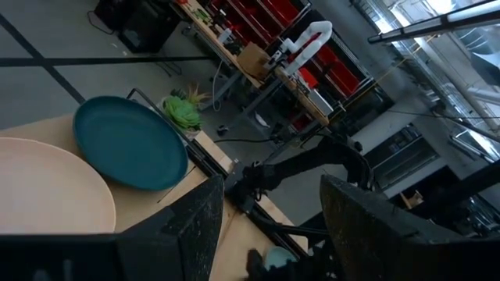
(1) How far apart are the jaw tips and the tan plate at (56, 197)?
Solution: 0.328 m, roughly.
